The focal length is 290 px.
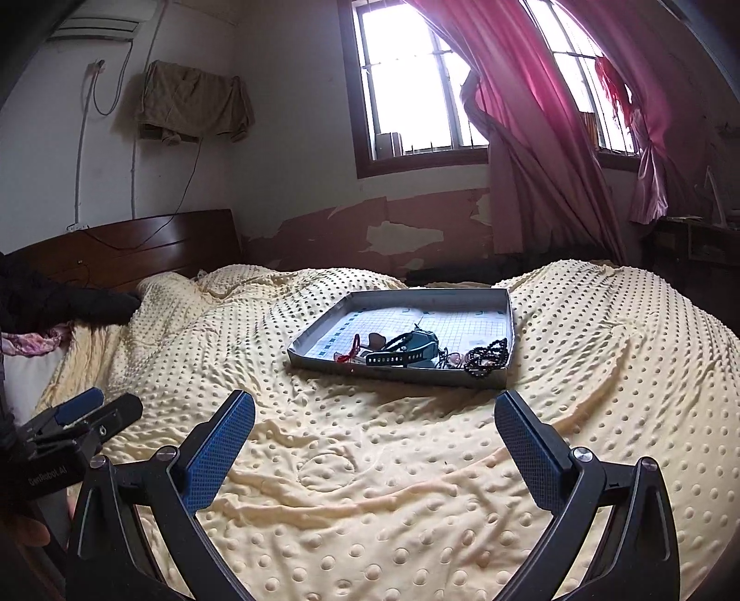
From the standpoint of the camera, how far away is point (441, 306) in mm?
560

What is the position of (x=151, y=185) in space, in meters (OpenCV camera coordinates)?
(-1.145, -0.662, 1.033)

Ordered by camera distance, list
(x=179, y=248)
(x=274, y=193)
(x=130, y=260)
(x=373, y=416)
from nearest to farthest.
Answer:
(x=373, y=416)
(x=130, y=260)
(x=179, y=248)
(x=274, y=193)

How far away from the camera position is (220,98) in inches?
47.47

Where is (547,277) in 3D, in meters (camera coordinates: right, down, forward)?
(0.391, -0.078, 0.542)

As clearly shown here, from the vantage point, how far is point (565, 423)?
21.1cm

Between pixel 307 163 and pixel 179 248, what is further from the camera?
pixel 307 163

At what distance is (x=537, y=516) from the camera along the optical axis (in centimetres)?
14.1

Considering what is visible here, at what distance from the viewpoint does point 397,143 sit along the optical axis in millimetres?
1256

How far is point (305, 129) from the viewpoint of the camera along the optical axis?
1.31 metres

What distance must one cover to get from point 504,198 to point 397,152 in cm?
57.9

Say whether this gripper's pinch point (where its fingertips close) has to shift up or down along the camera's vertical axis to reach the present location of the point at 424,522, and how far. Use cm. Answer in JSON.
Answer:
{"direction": "down", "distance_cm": 11.2}

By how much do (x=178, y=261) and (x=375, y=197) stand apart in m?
1.07

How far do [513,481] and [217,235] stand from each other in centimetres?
175.1

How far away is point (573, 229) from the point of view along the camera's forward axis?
3.137 ft

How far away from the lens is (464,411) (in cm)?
29.6

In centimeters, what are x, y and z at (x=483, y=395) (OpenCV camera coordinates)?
(13.6, 10.1, 31.7)

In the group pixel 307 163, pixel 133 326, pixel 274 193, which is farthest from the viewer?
pixel 274 193

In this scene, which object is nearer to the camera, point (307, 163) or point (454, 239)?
point (454, 239)

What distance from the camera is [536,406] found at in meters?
0.26

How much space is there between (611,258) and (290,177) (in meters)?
1.66

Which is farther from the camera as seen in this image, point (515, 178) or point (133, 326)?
point (515, 178)

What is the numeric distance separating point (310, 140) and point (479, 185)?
3.026ft

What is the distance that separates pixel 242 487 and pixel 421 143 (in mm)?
1510

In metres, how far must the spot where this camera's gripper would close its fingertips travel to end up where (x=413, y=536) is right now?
0.12

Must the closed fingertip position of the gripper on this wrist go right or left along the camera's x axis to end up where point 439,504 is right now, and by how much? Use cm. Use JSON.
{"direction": "right", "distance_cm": 5.0}

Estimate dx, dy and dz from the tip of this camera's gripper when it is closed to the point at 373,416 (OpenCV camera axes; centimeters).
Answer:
(0.2, 8.6, 19.1)
